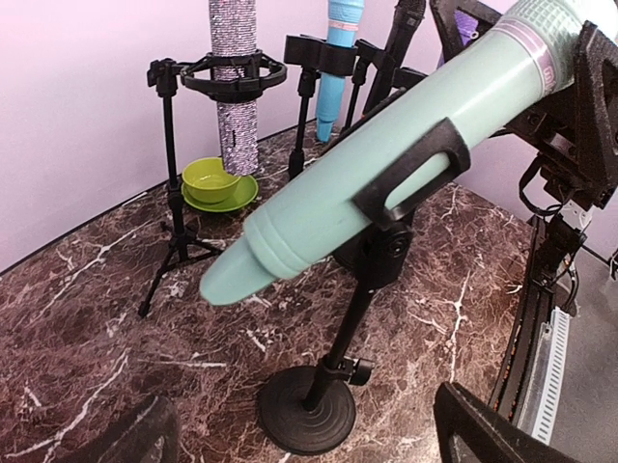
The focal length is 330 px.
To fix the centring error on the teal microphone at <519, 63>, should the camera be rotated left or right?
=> Right
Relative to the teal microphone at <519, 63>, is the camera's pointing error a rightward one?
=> No
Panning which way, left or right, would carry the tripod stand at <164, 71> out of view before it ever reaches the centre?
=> Right
